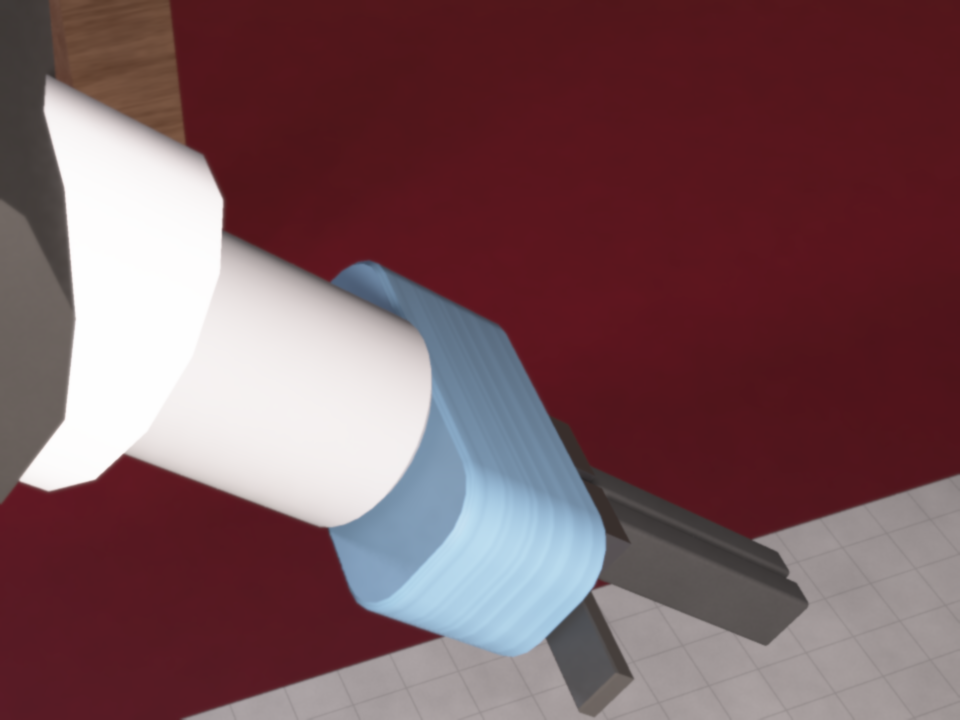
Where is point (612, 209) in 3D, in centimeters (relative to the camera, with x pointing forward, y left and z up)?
(266.8, -19.7, 22.4)

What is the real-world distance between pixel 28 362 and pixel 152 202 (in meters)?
0.051

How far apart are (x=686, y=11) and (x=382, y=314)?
110.62 inches

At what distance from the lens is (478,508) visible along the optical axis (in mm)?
374

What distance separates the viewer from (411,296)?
0.426 meters

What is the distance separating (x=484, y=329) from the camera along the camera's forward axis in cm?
44.3

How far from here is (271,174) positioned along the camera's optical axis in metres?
2.726

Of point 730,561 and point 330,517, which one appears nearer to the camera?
point 330,517

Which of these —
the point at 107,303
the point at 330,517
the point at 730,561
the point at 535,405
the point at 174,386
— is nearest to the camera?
the point at 107,303

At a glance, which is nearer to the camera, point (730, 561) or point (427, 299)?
point (427, 299)

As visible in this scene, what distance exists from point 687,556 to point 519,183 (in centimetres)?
227.8

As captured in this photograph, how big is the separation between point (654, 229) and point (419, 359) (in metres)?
2.264

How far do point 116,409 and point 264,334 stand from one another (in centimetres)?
3.9

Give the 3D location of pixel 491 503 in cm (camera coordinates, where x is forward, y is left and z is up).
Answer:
(37.7, -0.2, -3.0)

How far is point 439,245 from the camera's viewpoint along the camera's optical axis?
2596mm

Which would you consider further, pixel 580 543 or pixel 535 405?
pixel 535 405

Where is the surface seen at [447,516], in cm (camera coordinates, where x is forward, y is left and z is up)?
(37.6, 0.7, -3.3)

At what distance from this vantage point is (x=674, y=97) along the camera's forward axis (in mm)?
2904

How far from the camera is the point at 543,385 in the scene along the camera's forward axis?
236.7cm

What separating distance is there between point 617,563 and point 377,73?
255.7cm

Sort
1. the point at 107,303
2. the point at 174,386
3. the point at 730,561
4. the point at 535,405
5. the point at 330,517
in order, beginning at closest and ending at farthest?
the point at 107,303 < the point at 174,386 < the point at 330,517 < the point at 535,405 < the point at 730,561

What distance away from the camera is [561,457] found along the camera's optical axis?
16.32 inches

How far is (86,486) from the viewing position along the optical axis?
221.4cm
